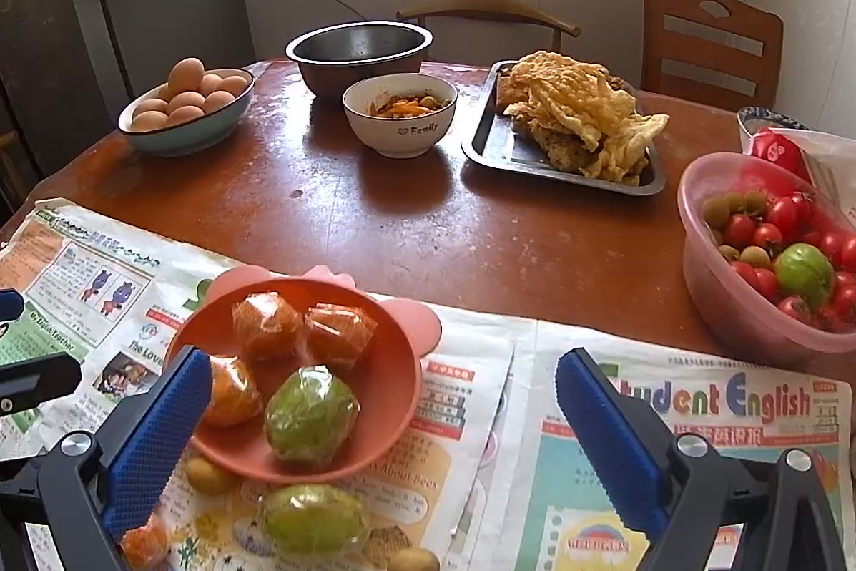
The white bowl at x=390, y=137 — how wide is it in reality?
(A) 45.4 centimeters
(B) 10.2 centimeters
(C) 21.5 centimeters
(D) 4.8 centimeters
B
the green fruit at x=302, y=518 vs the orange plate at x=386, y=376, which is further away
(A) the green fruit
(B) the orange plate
B
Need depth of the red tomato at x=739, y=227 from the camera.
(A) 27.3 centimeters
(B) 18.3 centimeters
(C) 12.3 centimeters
A
